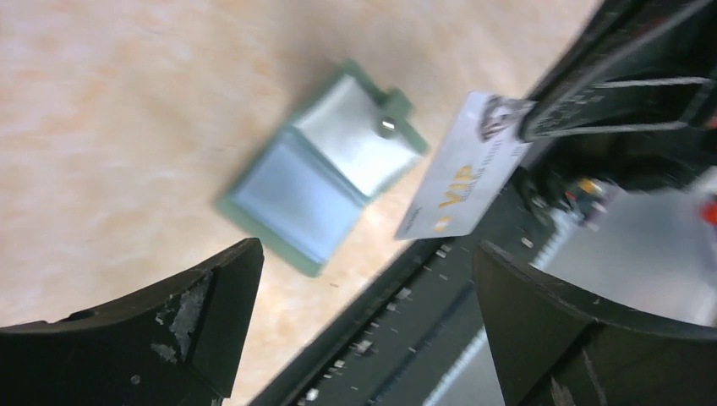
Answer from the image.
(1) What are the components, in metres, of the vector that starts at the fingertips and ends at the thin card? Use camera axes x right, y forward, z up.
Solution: 0.054, 0.019, 0.043
